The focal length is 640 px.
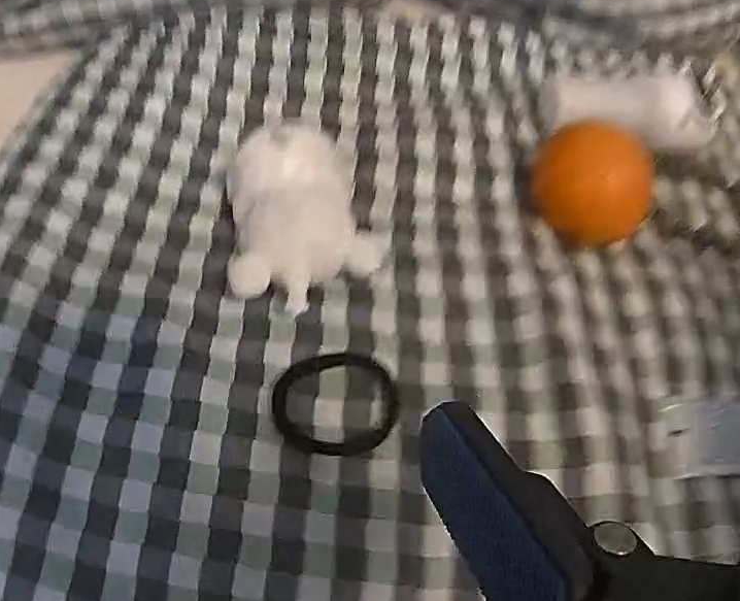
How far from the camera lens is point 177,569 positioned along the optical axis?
0.558ft

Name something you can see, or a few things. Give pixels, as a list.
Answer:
- black hair tie [335, 405]

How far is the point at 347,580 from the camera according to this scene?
0.18 m

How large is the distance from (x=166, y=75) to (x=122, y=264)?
0.381 feet

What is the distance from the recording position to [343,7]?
34.2 centimetres

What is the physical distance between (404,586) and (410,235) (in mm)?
141

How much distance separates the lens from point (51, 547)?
0.16 metres

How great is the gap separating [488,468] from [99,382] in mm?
146

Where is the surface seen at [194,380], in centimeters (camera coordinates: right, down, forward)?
(-5.8, 2.8, 20.7)

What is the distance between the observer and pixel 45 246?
8.75 inches

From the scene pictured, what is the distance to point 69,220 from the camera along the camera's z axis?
0.23 m

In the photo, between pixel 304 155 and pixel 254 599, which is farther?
pixel 304 155

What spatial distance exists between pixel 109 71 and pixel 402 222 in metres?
0.17

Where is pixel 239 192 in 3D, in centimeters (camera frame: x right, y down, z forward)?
(-5.0, -4.1, 23.8)

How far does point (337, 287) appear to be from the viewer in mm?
242

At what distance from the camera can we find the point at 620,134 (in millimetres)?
262

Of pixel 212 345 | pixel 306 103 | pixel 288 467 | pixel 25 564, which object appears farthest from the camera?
pixel 306 103

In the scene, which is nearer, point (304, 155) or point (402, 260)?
point (304, 155)
